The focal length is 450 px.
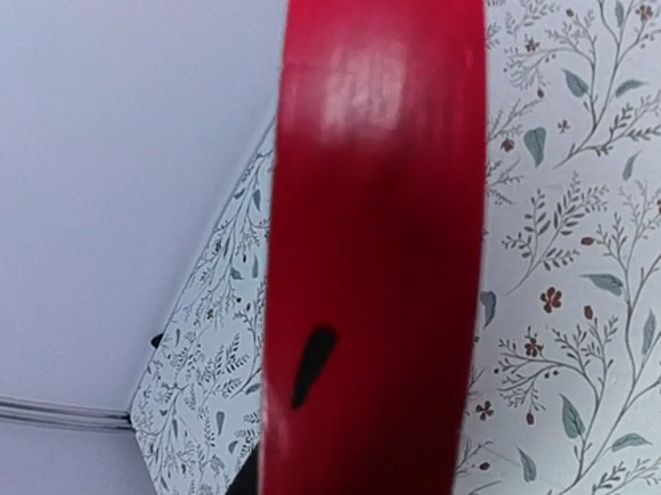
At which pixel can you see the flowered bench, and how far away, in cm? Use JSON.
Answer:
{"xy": [613, 250], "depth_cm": 26.6}

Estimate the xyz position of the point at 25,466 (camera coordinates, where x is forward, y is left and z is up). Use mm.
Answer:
(535, 467, -342)

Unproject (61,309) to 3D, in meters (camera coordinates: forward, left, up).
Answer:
(0.580, 0.392, -0.093)

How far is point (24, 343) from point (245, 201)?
0.408 metres

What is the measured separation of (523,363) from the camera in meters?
0.293

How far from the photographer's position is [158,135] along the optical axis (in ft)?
1.755

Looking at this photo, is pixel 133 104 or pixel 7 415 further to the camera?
pixel 7 415

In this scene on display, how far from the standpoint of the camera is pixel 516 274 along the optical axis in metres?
0.314

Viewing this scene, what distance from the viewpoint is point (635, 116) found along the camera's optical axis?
10.54 inches

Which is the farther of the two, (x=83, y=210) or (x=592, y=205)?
(x=83, y=210)

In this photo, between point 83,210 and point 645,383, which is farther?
point 83,210

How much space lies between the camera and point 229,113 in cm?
57.0

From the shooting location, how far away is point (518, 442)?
28.0 centimetres

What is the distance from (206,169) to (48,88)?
9.48 inches

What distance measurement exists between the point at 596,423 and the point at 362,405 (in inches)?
10.79

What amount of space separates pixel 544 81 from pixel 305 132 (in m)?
0.347

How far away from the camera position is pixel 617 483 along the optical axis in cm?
22.3

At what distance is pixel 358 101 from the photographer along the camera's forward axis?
2.05 inches
